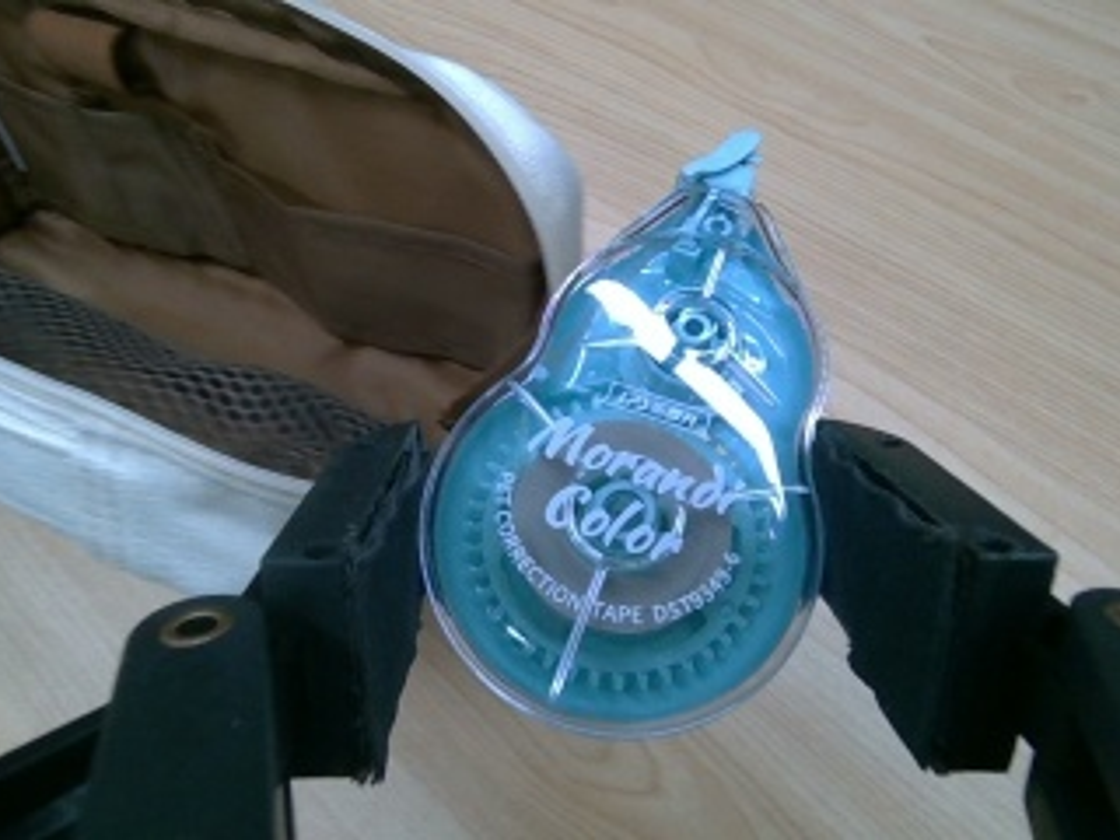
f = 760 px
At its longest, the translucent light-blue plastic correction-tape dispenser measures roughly 5.8 cm.
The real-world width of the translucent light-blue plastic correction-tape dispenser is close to 4.0 cm.
